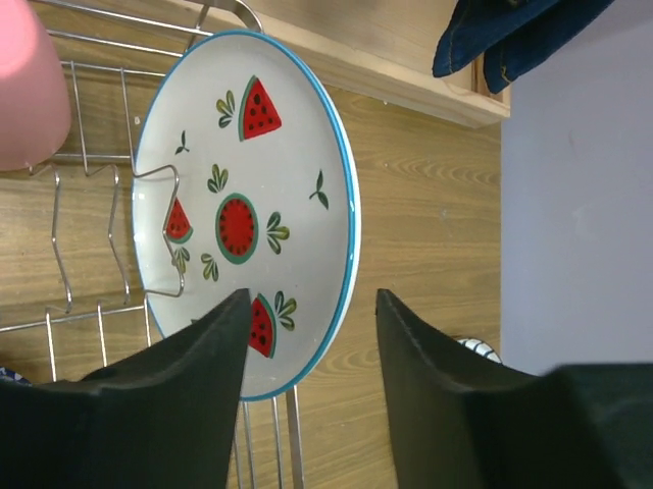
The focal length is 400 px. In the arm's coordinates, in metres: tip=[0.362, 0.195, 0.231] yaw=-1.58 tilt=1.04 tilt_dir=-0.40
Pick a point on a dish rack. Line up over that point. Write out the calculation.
Dish rack: pixel (68, 310)
Spot straight below the gripper: (211, 287)
Error right in the image ≈ -0.079 m
Error up in the image ≈ -0.016 m
Image right, in the arm's axes = (cos(yaw), sin(yaw)) = (cos(-1.58), sin(-1.58)) = (-0.009, -1.000)
Image up, in the arm's axes = (-sin(yaw), cos(yaw)) = (1.000, -0.009)
Move = error right * image right + error up * image up = -0.079 * (-0.009, -1.000) + (-0.016) * (1.000, -0.009) = (-0.015, 0.079) m
Goal = tip + move = (0.362, 0.195) + (-0.015, 0.079) = (0.347, 0.274) m
Distance to move = sqrt((-0.015)^2 + 0.079^2) = 0.080 m
Lined up before moving (within 0.02 m)? 0.080 >= 0.02, so no
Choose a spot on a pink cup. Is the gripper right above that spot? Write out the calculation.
Pink cup: pixel (35, 104)
Spot straight below the gripper: (211, 287)
Error right in the image ≈ -0.093 m
Error up in the image ≈ 0.091 m
Image right, in the arm's axes = (cos(yaw), sin(yaw)) = (cos(-1.58), sin(-1.58)) = (-0.009, -1.000)
Image up, in the arm's axes = (-sin(yaw), cos(yaw)) = (1.000, -0.009)
Move = error right * image right + error up * image up = -0.093 * (-0.009, -1.000) + 0.091 * (1.000, -0.009) = (0.092, 0.092) m
Goal = tip + move = (0.362, 0.195) + (0.092, 0.092) = (0.454, 0.287) m
Distance to move = sqrt(0.092^2 + 0.092^2) = 0.130 m
Lined up (within 0.02 m)? 0.130 >= 0.02, so no
